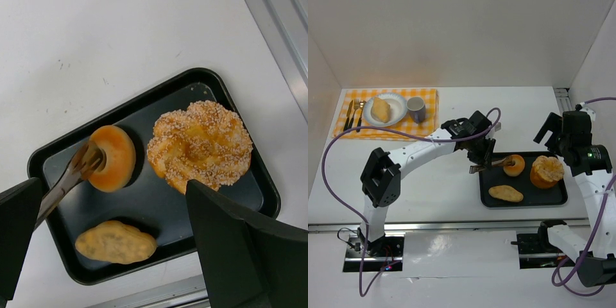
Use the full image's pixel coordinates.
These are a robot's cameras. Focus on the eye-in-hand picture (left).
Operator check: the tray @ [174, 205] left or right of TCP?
Right

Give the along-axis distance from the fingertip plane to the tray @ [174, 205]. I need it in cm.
About 10.4 cm

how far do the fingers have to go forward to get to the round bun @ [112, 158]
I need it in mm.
About 149 mm

